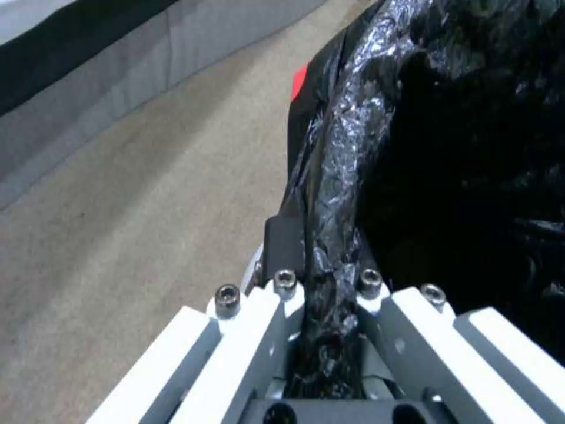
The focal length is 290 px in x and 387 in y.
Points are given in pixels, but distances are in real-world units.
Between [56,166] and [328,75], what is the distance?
549mm

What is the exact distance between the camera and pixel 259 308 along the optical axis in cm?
8.4

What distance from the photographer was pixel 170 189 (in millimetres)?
545

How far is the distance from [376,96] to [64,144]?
1.854 feet

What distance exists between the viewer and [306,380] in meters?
0.094

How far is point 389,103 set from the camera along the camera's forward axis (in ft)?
0.387

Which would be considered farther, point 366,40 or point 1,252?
point 1,252

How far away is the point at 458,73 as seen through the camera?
0.153 m

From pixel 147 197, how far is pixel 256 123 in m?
0.280

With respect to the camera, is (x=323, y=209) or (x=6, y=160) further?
(x=6, y=160)

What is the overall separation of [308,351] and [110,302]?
0.432 m

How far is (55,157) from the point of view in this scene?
486 millimetres

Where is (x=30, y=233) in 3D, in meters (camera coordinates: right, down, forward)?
(-0.391, 0.024, 0.440)

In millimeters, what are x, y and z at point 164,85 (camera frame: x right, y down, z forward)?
(-262, -211, 634)

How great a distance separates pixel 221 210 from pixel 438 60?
45.8cm

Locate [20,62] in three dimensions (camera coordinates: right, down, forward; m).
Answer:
(-0.277, -0.119, 0.301)

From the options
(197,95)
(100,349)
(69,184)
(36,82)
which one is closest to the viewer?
(36,82)

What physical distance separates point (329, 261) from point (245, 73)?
0.722 m

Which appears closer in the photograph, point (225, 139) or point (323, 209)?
point (323, 209)

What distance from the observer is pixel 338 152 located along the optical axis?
108 millimetres

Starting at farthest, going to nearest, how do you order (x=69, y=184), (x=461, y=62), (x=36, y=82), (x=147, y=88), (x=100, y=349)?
(x=147, y=88), (x=69, y=184), (x=100, y=349), (x=36, y=82), (x=461, y=62)

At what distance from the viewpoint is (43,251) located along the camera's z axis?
0.433 m

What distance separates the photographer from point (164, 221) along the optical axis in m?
0.513
